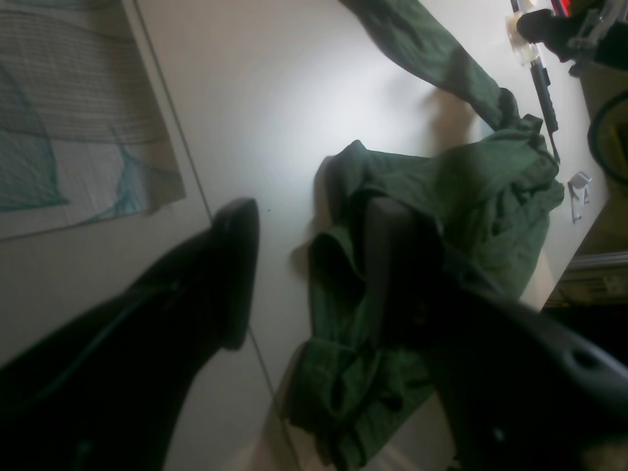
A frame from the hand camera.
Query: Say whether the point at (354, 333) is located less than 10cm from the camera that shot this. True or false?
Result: false
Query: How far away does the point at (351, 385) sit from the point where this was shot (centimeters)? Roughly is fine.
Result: 25cm
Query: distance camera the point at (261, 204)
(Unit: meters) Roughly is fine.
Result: 0.24m
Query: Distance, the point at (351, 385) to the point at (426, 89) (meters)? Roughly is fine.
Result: 0.34m
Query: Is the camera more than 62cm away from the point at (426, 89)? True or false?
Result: false
